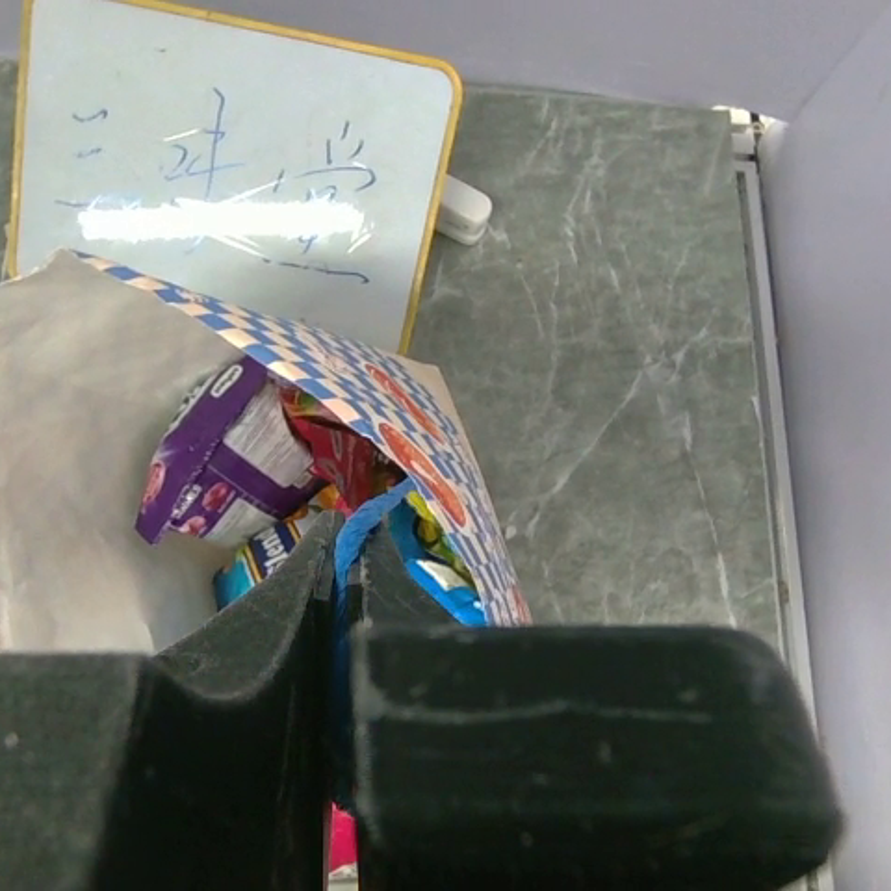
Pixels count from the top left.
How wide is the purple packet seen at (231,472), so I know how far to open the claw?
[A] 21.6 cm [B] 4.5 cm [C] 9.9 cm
[C]

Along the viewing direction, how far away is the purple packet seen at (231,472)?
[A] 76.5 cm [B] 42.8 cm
[B]

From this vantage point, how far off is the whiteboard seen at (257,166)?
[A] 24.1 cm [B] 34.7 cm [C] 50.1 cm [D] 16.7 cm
[C]

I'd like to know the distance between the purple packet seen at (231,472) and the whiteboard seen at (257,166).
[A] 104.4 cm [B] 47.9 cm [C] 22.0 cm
[C]

